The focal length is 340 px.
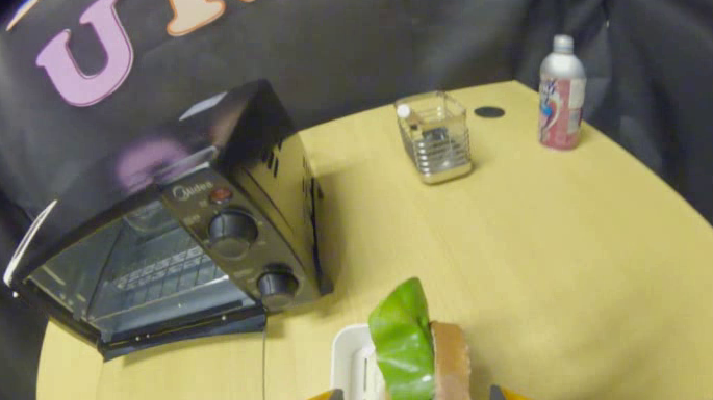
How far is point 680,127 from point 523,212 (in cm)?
64.6

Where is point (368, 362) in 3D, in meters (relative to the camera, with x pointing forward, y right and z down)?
(0.238, 0.006, 0.144)

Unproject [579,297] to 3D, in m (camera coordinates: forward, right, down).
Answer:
(0.254, 0.205, 0.097)

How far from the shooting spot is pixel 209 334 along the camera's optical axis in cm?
30.6

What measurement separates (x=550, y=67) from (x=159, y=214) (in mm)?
599

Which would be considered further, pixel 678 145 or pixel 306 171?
pixel 678 145

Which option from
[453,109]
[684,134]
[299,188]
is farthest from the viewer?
[684,134]

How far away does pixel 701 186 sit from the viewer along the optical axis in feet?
1.696

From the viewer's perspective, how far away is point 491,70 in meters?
0.660

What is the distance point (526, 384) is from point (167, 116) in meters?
0.801

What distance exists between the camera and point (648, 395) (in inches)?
5.92

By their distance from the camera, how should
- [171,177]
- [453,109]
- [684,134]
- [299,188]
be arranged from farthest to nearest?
[684,134], [453,109], [299,188], [171,177]

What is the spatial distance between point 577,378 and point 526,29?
2.430ft

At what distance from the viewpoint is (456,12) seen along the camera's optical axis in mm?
567

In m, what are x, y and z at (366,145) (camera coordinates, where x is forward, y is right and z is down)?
(0.592, 0.015, -0.109)

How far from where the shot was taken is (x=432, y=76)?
2.194ft

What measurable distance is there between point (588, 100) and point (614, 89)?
99mm

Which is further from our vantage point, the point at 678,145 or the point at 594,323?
the point at 678,145

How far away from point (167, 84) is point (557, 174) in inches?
29.03

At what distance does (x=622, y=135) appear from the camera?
2.376 feet

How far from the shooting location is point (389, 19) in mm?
575

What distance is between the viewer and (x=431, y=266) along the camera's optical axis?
335 mm

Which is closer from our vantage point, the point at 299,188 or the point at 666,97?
the point at 299,188
